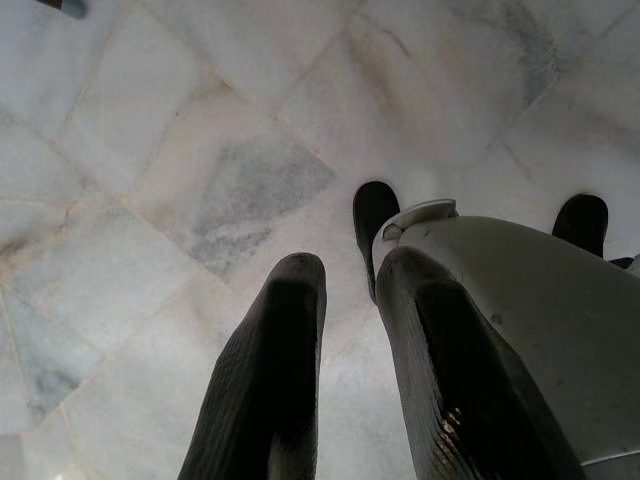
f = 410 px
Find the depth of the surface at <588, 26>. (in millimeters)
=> Around 587 mm.
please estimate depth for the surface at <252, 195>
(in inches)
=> 25.4 in or so.
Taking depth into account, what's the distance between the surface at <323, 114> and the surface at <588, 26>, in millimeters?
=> It comes to 403 mm.
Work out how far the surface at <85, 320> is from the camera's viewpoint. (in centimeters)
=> Close to 69.3 cm.
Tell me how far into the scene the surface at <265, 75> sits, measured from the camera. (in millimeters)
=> The surface at <265, 75> sits about 620 mm away.
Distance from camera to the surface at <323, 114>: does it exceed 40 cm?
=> yes
